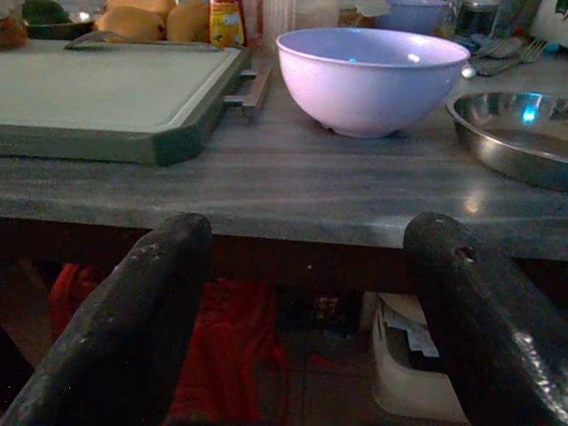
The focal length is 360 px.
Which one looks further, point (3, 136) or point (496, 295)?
point (3, 136)

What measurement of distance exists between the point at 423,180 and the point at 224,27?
1.301 feet

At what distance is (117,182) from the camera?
0.727 ft

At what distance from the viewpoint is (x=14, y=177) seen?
0.727 feet

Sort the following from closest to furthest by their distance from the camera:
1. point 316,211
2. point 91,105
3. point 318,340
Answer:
point 316,211, point 91,105, point 318,340

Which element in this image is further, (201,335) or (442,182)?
(201,335)

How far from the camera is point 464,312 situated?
69 mm

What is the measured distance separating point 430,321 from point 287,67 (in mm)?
249

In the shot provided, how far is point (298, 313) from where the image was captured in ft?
3.02

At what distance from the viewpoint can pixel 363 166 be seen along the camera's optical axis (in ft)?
0.84

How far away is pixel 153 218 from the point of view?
220 millimetres

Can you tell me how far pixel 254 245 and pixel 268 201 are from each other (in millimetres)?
31

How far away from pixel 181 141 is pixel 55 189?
82 millimetres

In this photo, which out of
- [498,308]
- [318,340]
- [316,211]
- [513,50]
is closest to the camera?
[498,308]

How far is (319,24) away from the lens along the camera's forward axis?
0.46 m

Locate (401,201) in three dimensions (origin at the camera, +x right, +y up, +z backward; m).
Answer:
(0.071, 0.007, -0.223)

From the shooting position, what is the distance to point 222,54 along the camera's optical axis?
16.88 inches

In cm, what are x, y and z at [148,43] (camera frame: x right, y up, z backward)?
(-17.3, 21.0, -44.8)

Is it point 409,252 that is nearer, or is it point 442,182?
point 409,252

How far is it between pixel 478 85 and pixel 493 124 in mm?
201

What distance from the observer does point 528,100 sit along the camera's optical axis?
307 millimetres

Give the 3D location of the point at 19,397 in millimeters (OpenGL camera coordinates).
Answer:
(-41, -28, -55)

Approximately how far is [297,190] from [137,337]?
176mm
